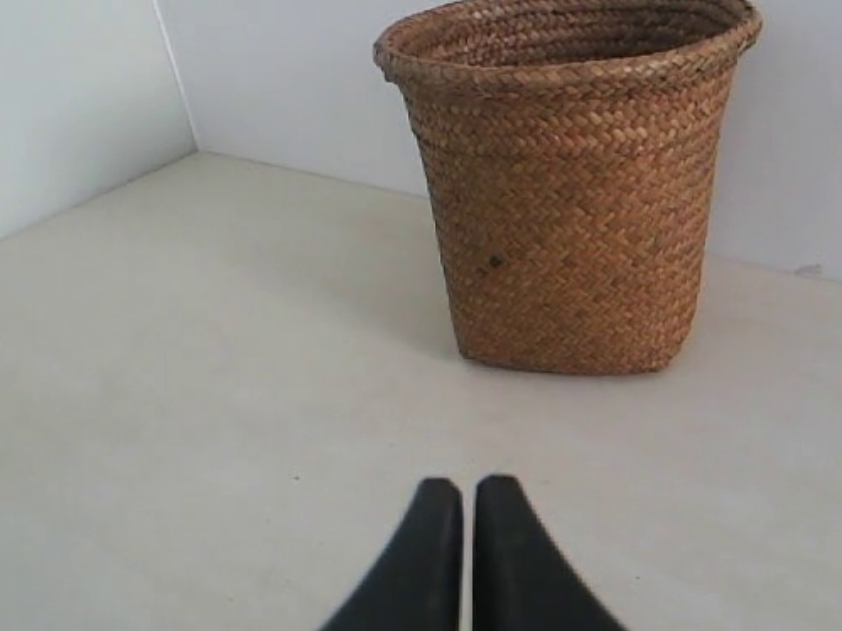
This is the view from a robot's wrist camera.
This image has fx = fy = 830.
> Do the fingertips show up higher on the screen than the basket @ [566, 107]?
no
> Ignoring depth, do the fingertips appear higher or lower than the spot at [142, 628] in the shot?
higher
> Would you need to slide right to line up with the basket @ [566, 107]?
yes
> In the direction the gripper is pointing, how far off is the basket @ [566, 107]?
around 39.1 centimeters
